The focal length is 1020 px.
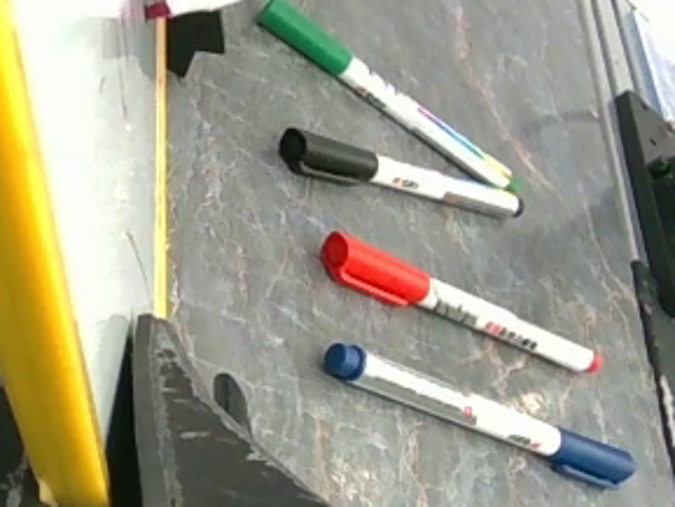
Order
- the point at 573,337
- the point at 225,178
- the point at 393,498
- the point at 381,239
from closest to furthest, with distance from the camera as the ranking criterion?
the point at 393,498 < the point at 225,178 < the point at 381,239 < the point at 573,337

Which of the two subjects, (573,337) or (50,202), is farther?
(573,337)

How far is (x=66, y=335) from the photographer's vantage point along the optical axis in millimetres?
75

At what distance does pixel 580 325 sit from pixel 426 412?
14.1 centimetres

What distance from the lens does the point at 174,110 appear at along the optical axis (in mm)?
312

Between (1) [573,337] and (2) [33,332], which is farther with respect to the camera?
(1) [573,337]

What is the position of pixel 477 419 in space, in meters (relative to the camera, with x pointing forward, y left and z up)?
(0.334, -0.041, -0.051)

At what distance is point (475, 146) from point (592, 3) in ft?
1.156

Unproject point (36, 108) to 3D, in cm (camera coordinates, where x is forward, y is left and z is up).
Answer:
(6.4, 2.0, 0.9)

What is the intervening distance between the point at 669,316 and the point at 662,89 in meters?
0.294

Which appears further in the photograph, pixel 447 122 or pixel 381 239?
pixel 447 122

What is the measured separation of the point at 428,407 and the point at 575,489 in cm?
7.7

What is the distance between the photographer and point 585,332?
17.64 inches

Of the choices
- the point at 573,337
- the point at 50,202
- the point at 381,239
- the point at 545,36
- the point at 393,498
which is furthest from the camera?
the point at 545,36

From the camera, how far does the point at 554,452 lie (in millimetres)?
357

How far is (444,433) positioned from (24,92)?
281mm

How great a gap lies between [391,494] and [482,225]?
16.7cm

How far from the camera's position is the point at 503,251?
0.435 m

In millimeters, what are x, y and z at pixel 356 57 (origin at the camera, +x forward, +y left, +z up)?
(436, -6, 83)

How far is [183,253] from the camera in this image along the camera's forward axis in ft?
0.917

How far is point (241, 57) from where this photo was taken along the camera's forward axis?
36.3 cm

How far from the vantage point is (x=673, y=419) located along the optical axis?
1.516 ft

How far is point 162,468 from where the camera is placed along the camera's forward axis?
0.089 meters
